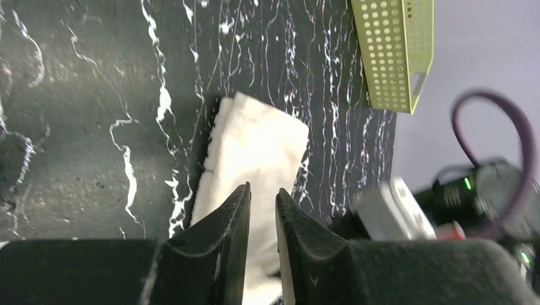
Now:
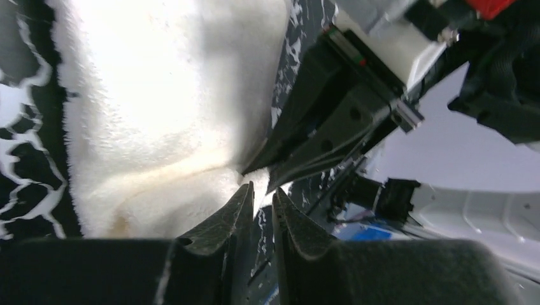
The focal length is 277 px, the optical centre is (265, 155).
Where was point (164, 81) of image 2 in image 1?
hidden
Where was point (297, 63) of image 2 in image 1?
[306, 172]
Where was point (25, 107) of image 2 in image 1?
[181, 209]
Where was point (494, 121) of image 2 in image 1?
moved
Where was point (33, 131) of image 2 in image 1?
[181, 220]
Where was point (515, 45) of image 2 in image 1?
moved
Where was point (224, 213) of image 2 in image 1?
on the gripper
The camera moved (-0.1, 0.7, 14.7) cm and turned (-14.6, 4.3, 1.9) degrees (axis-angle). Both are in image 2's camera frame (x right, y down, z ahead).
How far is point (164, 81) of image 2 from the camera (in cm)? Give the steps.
In image 1: hidden, so can't triangulate
Depth ≈ 14.0 cm
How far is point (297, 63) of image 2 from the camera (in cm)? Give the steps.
In image 1: (306, 172)
Lens distortion: small
Without the rotation = (306, 172) rotated by (14.6, -4.3, -1.9) degrees = (285, 100)
Parallax in y = 100 - 63 = 37 px
Pixels from centre = 100 - 155 = -55 px
Depth = (focal length * move down - pixels from centre * move ahead) / parallax = (277 * 0.7 - (-55) * 14.7) / 37 = (193.9 - (-808.5)) / 37 = 1002.4 / 37 = 27.1 cm
